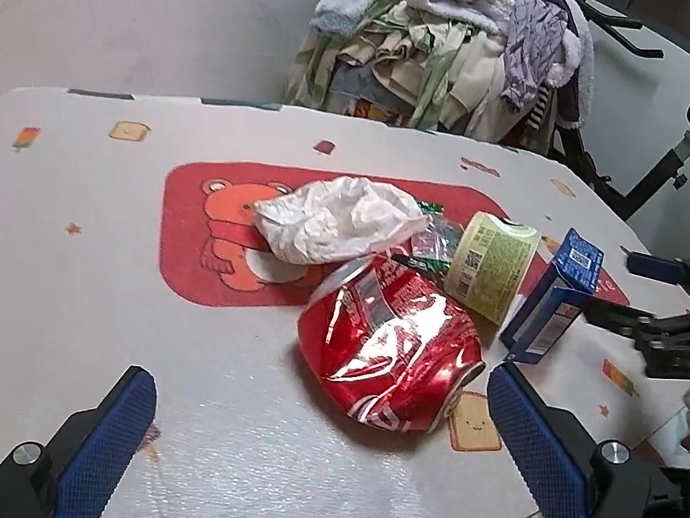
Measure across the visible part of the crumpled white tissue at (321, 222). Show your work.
Physical size ≈ 11.8 cm
Edges: (261, 234), (419, 205)
Size in pixels = √((419 − 261)² + (234 − 205)²) = 161 px
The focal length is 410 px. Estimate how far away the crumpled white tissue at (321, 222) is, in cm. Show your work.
Distance from the camera = focal length × physical size / size in pixels = 410 × 11.8 / 161 = 30.0 cm
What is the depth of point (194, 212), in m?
0.32
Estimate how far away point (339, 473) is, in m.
0.19
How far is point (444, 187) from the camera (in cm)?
46.7
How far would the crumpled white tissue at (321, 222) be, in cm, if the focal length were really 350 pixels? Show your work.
Distance from the camera = focal length × physical size / size in pixels = 350 × 11.8 / 161 = 25.7 cm
